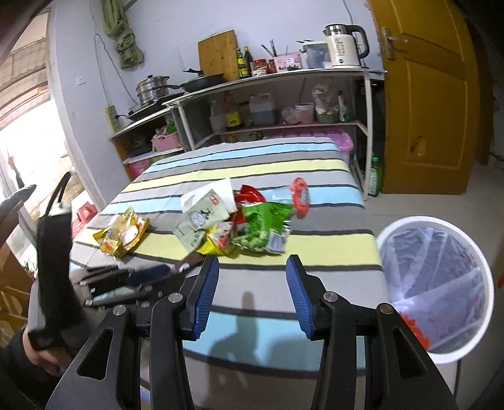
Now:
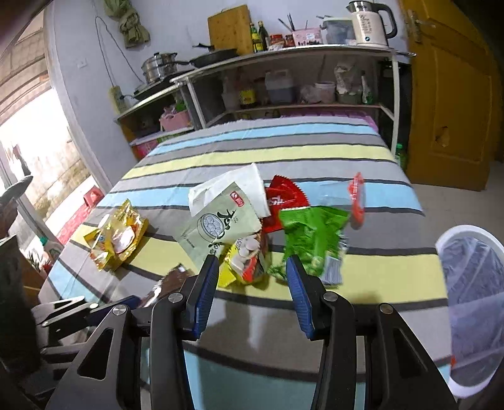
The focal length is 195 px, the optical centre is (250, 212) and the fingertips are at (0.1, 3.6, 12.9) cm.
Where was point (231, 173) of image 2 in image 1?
[211, 184]
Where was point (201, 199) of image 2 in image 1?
[189, 202]
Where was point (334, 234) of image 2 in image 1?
[280, 220]
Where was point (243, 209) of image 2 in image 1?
[218, 206]
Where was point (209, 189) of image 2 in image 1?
[195, 195]
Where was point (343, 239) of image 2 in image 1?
[287, 224]
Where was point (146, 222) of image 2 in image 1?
[147, 222]
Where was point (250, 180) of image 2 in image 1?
[224, 188]
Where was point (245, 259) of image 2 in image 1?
[221, 235]
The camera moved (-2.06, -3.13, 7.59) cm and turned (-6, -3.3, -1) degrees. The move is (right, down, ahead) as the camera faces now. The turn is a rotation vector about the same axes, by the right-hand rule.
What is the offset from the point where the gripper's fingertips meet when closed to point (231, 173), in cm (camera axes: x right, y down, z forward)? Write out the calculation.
Same point in image 1: (211, 184)
Lens distortion: too large to triangulate
Estimated depth ≈ 21.0 cm
Right of the camera = (x - centre x) * depth / focal length = (231 - 250) * 21.0 / 195 = -2.0 cm
Down from the camera = (y - centre y) * depth / focal length = (173 - 212) * 21.0 / 195 = -4.2 cm
From the fingertips = (right, down, depth) - fingertips = (-2.0, -4.2, 21.0) - (0.1, 3.6, 12.9) = (-2.1, -7.8, 8.1) cm
Would the fingertips close on that exact spot? no
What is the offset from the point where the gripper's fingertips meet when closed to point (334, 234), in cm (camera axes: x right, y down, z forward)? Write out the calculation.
Same point in image 1: (280, 220)
Lens distortion: too large to triangulate
Estimated depth ≈ 14.3 cm
Right of the camera ≈ 6.6 cm
Down from the camera ≈ 1.7 cm
From the fingertips = (right, down, depth) - fingertips = (6.6, 1.7, 14.3) - (0.1, 3.6, 12.9) = (6.5, -1.9, 1.4) cm
Would the fingertips close on that exact spot? no
